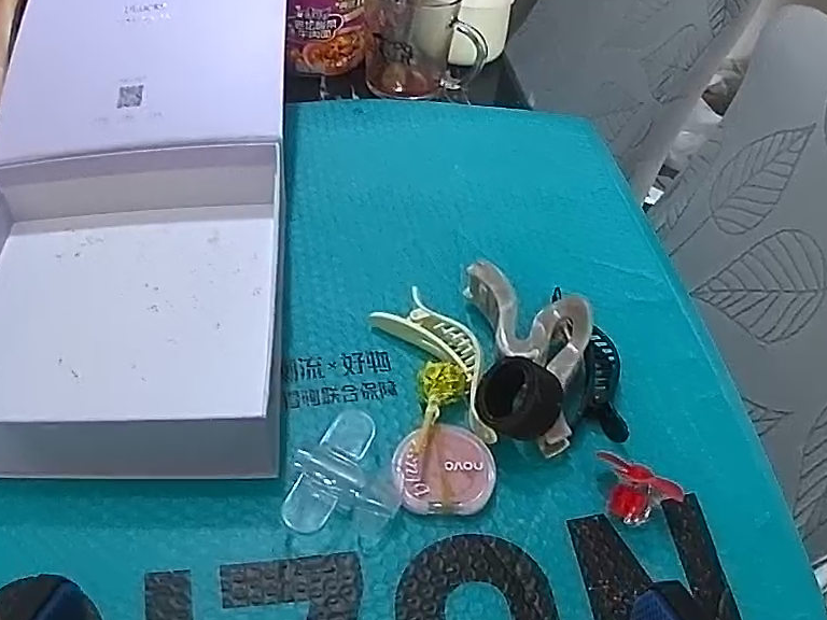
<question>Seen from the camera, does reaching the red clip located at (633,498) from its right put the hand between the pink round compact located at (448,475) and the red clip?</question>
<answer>no</answer>
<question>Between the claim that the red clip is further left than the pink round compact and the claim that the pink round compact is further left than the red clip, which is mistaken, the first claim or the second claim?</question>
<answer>the first claim</answer>
